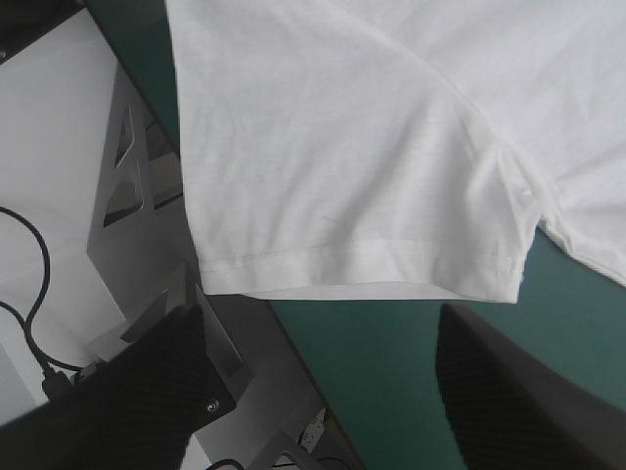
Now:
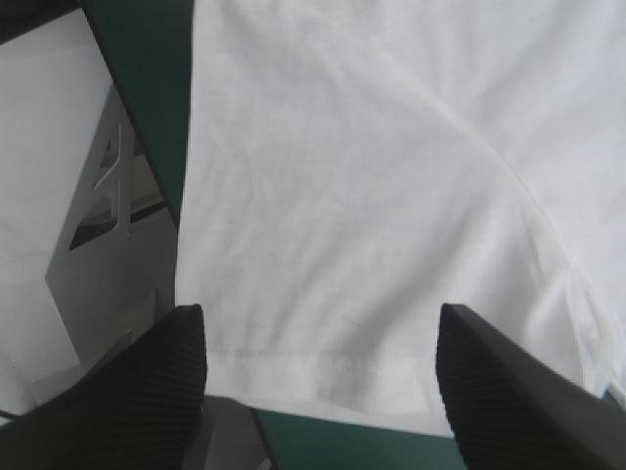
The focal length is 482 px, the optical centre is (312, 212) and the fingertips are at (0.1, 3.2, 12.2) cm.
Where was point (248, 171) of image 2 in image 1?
[229, 111]
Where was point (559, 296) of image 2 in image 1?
[493, 166]
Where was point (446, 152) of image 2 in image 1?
[386, 69]
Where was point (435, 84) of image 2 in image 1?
[368, 16]
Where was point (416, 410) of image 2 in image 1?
[392, 279]
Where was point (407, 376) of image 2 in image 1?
[380, 253]
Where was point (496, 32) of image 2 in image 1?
out of view
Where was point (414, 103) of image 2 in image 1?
[353, 34]
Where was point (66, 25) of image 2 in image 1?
[72, 25]
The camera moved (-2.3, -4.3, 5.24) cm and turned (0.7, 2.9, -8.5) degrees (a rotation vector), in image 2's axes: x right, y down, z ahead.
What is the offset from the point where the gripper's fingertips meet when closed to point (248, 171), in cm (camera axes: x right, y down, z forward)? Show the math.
Match in image 1: (229, 111)
Lens distortion: small
With the camera's turn undone = (229, 111) rotated by (-0.7, -2.9, 8.5) degrees = (220, 103)
Shift in y = 103 - 171 = -68 px
Pixels from centre = 103 - 212 = -109 px
Depth = (focal length * move down - pixels from centre * move ahead) / shift = (482 * (-4.3) - (-109) * 5.24) / (-68) = (-2072.6 - (-571.16)) / (-68) = -1501.44 / (-68) = 22.1 cm
Right of the camera = (x - centre x) * depth / focal length = (248 - 312) * 22.1 / 482 = -2.9 cm
Down from the camera = (y - centre y) * depth / focal length = (171 - 212) * 22.1 / 482 = -1.9 cm
From the fingertips = (right, down, depth) - fingertips = (-2.9, -1.9, 22.1) - (0.1, 3.2, 12.2) = (-3.0, -5.1, 9.9) cm
Would the fingertips close on that exact spot? no
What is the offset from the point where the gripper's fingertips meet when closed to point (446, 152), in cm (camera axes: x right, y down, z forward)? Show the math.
Match in image 1: (386, 69)
Lens distortion: small
With the camera's turn undone = (386, 69) rotated by (-0.7, -2.9, 8.5) degrees = (381, 87)
Shift in x = 381 - 446 = -65 px
Pixels from centre = 381 - 312 = 69 px
Depth = (focal length * move right - pixels from centre * move ahead) / shift = (482 * (-2.3) - 69 * 5.24) / (-65) = (-1108.6 - 361.56) / (-65) = -1470.16 / (-65) = 22.6 cm
Right of the camera = (x - centre x) * depth / focal length = (446 - 312) * 22.6 / 482 = 6.3 cm
Down from the camera = (y - centre y) * depth / focal length = (152 - 212) * 22.6 / 482 = -2.8 cm
From the fingertips = (right, down, depth) - fingertips = (6.3, -2.8, 22.6) - (0.1, 3.2, 12.2) = (6.2, -6.0, 10.4) cm
Would the fingertips close on that exact spot? no
